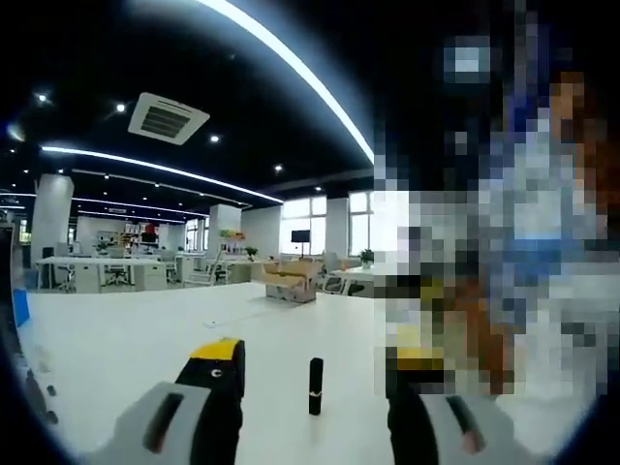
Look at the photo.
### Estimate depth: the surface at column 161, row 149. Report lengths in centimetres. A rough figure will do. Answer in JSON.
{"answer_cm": 275}

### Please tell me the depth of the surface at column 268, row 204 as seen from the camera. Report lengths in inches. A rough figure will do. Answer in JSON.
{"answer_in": 253}

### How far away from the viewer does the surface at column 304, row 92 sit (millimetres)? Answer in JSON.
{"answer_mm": 2061}

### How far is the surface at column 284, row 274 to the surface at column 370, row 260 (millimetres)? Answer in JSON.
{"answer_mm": 2518}

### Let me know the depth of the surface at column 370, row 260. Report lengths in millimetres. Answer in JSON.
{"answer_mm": 3316}

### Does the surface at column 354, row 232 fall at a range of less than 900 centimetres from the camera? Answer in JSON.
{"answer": true}

